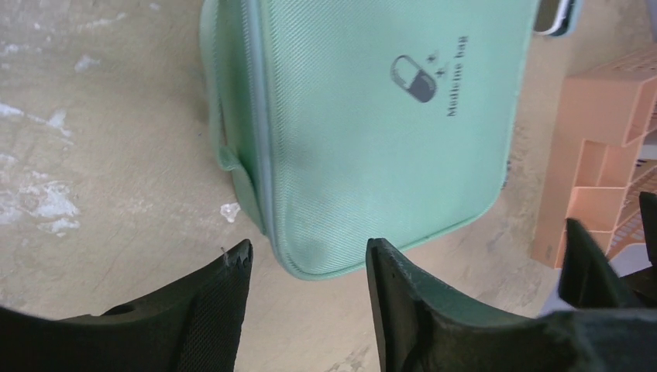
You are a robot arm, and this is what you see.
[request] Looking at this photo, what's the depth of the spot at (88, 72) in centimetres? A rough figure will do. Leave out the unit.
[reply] 19
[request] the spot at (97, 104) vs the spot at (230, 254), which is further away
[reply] spot at (97, 104)
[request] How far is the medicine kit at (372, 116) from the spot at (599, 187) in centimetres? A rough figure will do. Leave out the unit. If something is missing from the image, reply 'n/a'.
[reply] 49
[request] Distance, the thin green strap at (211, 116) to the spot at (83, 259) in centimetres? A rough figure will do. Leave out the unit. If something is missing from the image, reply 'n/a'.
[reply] 13
